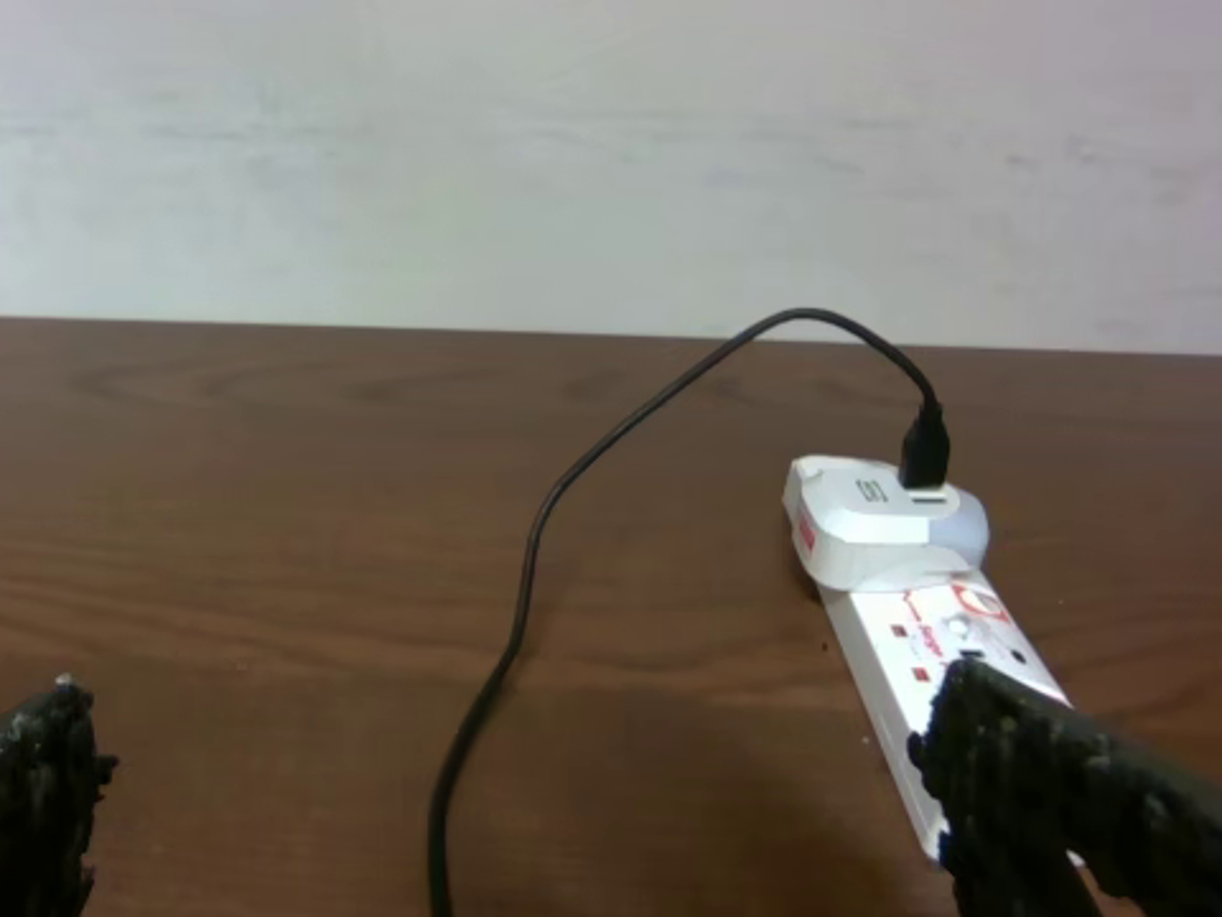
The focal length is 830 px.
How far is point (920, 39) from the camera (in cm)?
48.2
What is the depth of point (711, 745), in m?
0.293
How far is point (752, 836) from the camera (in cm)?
26.3
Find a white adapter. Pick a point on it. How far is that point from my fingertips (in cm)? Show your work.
Where the fingertips would meet: at (489, 758), depth ≈ 9.5 cm
White adapter: at (892, 538), depth ≈ 31.6 cm
Forward = object depth - fingertip depth = 31.6 - 9.5 = 22.1 cm
Right of the fingertips ≈ 15.4 cm
Down from the fingertips ≈ -0.3 cm
Straight-line distance = √(forward² + right² + down²) = √(22.1² + 15.4² + (-0.3)²) = 26.9 cm
